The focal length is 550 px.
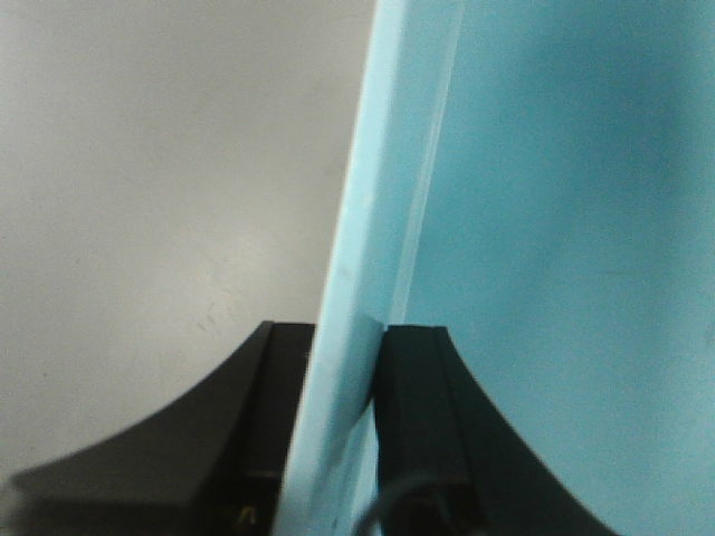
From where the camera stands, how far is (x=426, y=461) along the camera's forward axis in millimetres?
74

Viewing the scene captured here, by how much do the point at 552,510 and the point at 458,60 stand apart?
0.166 meters

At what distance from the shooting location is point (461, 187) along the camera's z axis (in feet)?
0.704

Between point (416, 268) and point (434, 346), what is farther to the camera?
point (416, 268)

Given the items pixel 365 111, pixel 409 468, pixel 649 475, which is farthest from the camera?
pixel 649 475

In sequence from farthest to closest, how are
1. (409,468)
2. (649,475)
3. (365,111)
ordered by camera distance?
(649,475) → (365,111) → (409,468)

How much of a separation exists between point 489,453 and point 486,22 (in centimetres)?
17.0

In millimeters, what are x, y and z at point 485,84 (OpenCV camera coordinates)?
(51, -58, 202)

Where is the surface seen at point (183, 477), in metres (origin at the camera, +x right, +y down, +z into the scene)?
(-0.018, 0.026, 0.063)

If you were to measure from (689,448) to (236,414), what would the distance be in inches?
6.44

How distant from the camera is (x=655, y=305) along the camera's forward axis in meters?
0.185

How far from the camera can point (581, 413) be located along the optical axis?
190mm

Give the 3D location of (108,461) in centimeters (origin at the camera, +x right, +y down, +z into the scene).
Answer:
(-2.8, 2.6, 6.6)

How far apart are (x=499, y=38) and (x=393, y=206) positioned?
91 mm

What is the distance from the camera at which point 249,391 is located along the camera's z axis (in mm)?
89

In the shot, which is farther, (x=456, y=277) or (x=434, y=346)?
(x=456, y=277)

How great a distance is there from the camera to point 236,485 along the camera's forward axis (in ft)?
0.244

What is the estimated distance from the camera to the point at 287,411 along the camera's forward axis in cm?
8.8

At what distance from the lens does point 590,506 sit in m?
0.182

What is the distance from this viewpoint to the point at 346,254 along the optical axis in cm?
10.4

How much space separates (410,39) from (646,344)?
13.4cm

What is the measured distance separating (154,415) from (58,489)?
23 mm
